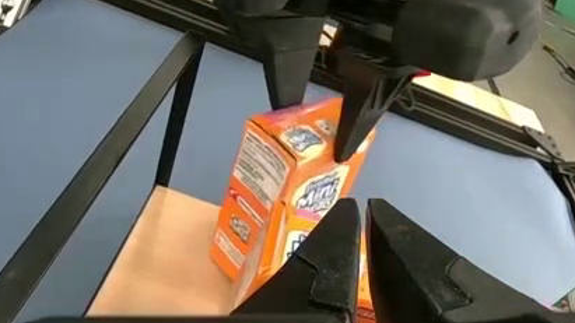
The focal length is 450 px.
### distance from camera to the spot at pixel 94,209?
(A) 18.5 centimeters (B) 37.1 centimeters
(B) 37.1 centimeters

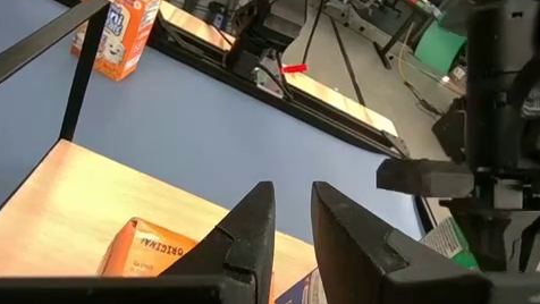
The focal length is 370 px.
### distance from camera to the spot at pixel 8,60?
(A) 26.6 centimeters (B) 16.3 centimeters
(B) 16.3 centimeters

